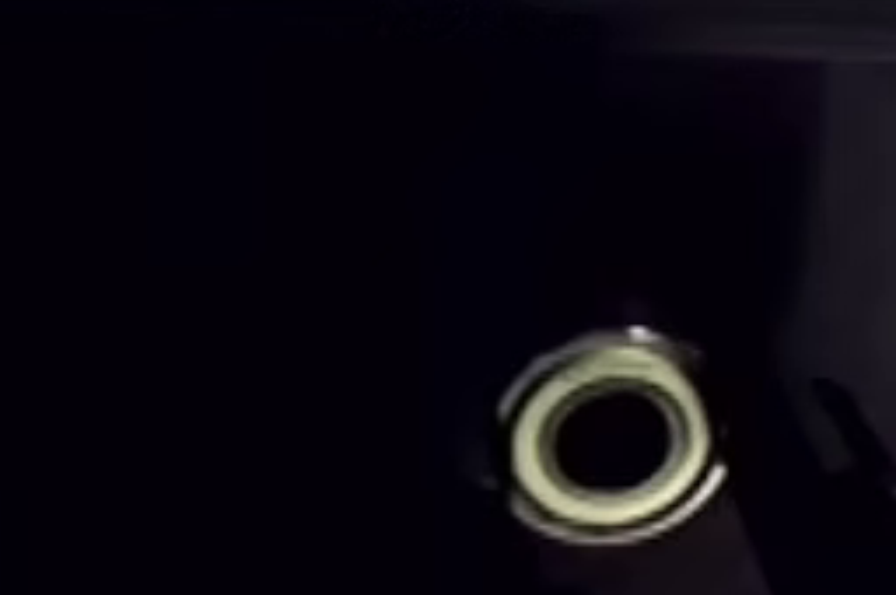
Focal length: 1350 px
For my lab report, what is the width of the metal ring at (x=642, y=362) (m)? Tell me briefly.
From the image, the width of the metal ring at (x=642, y=362) is estimated at 0.028 meters.
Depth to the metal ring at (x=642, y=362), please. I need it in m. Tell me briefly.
From the lens, the metal ring at (x=642, y=362) is about 0.174 meters away.
